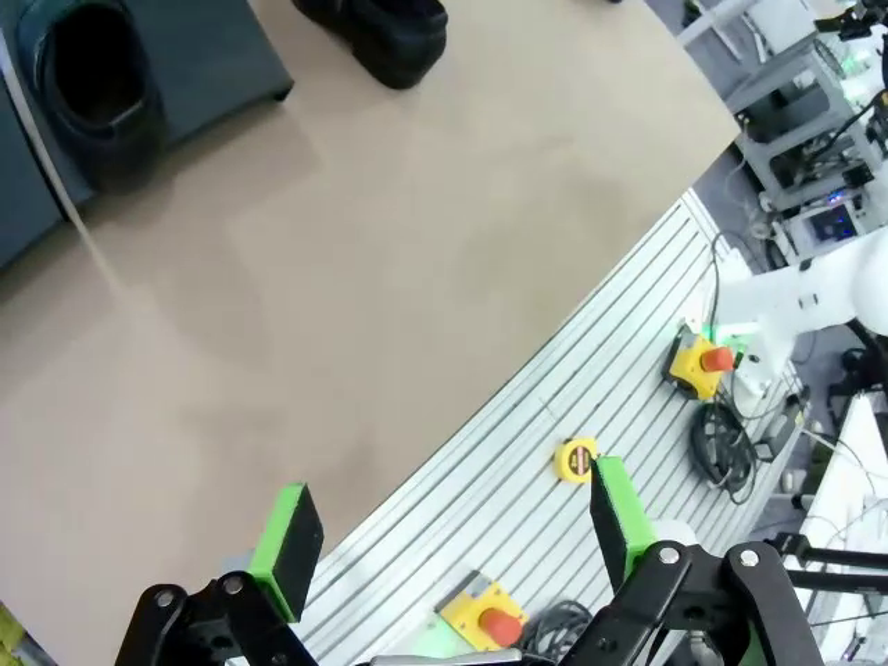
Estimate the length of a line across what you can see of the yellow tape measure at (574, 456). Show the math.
Physical span ≈ 6.3 cm
Endpoints: (568, 482), (580, 436)
Span in the image = √((580 - 568)² + (482 - 436)²) = 48 px
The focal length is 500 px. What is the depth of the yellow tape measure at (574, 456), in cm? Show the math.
Distance from the camera = focal length · physical span / span in the image = 500 · 6.3 / 48 = 65.6 cm
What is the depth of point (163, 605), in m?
0.084
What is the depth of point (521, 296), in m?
0.510
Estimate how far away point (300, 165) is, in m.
0.441
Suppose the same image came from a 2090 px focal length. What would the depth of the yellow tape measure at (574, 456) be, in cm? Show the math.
Distance from the camera = focal length · physical span / span in the image = 2090 · 6.3 / 48 = 274.3 cm
